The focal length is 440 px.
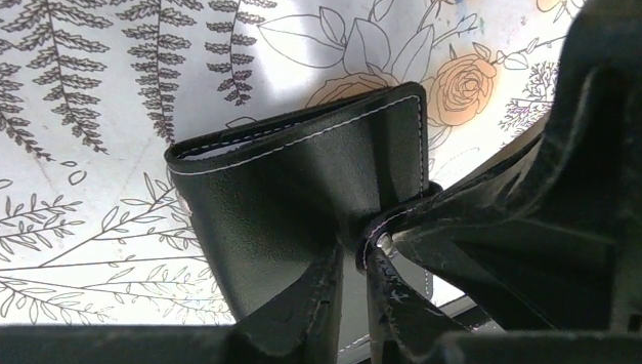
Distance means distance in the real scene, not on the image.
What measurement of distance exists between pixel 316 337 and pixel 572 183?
1.91 inches

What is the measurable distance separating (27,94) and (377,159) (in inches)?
3.60

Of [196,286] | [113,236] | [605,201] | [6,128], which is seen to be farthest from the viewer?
[196,286]

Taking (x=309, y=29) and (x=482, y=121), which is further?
(x=482, y=121)

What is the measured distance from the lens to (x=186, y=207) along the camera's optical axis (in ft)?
0.417

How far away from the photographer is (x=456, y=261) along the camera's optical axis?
125 millimetres

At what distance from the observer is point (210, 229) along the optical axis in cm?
12.8

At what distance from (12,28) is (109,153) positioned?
35mm

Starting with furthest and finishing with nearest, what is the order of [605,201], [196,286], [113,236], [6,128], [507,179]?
1. [196,286]
2. [113,236]
3. [6,128]
4. [507,179]
5. [605,201]

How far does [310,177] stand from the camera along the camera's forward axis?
130 millimetres

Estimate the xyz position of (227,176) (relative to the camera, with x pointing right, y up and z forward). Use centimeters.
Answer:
(-2.4, 0.1, 11.9)

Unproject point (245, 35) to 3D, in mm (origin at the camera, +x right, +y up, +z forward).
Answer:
(-19, 38, 118)

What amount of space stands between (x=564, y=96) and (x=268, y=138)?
83 mm

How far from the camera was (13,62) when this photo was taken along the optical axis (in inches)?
4.16

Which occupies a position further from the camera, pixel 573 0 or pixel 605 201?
pixel 573 0

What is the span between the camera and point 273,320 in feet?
0.273

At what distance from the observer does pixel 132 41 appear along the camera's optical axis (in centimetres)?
11.1

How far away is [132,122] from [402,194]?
3.31 inches

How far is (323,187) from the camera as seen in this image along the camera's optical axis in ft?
0.437

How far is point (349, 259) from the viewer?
0.153 m

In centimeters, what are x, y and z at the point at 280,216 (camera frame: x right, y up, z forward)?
(-1.2, -1.1, 13.3)

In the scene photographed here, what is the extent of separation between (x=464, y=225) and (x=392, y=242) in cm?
4.9
